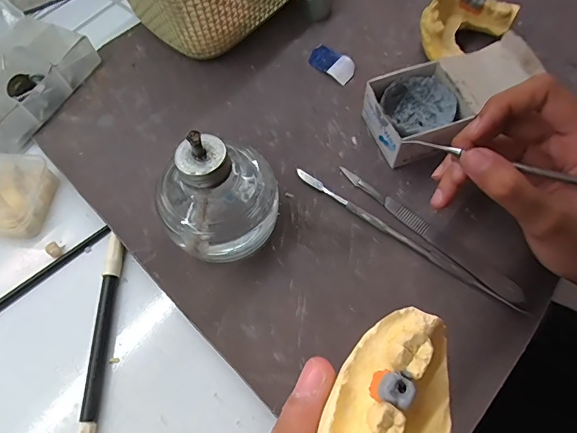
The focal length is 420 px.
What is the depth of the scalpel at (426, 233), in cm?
27.5
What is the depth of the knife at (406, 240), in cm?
27.4
